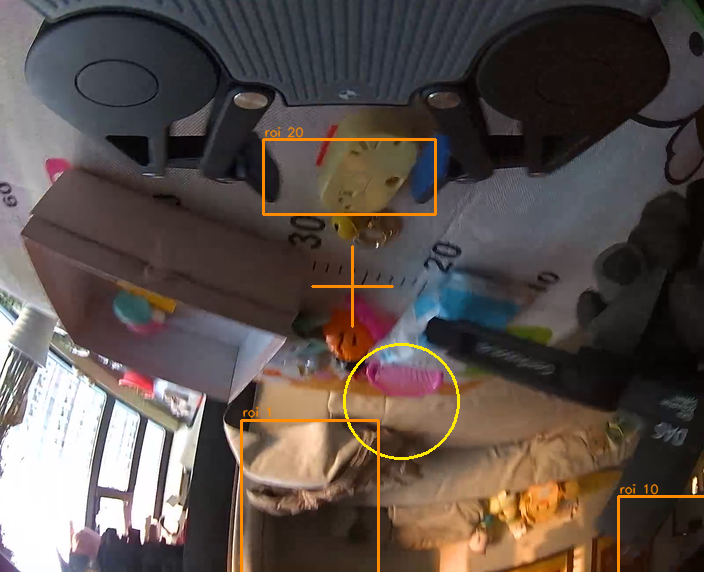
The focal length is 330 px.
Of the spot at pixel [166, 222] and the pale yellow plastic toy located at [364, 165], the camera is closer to the pale yellow plastic toy located at [364, 165].
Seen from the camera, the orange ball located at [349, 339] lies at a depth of 11.1 in.
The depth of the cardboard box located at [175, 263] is 6.8 in.
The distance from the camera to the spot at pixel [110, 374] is 82.6 in.
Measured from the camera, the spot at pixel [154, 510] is 95.8 in away.
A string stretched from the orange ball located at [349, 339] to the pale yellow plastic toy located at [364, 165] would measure 7.4 in.
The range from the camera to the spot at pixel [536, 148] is 2.7 in.
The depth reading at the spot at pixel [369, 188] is 5.2 in.
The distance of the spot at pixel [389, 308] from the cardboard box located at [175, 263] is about 7.1 in.
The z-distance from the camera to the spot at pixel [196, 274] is 6.9 in.
